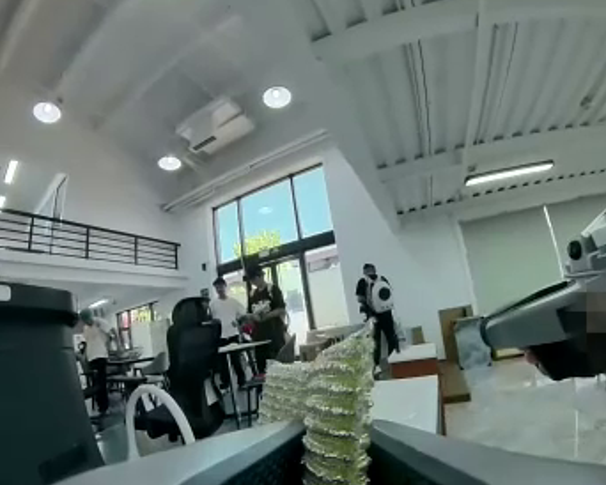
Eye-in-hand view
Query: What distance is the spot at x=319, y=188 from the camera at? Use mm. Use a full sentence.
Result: The z-distance from the camera to the spot at x=319, y=188 is 5726 mm.
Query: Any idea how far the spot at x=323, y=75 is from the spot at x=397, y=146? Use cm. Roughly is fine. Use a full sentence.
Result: The direct distance between the spot at x=323, y=75 and the spot at x=397, y=146 works out to 150 cm.
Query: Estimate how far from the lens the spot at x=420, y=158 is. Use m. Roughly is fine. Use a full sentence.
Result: Along the camera's viewing axis, the spot at x=420, y=158 is 3.06 m out.
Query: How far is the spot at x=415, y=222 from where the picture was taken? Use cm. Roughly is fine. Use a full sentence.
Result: Measured from the camera, the spot at x=415, y=222 is 467 cm away.
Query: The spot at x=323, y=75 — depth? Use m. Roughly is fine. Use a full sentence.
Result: In this image, the depth of the spot at x=323, y=75 is roughly 1.60 m.
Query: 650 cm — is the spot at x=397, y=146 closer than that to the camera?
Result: Yep.
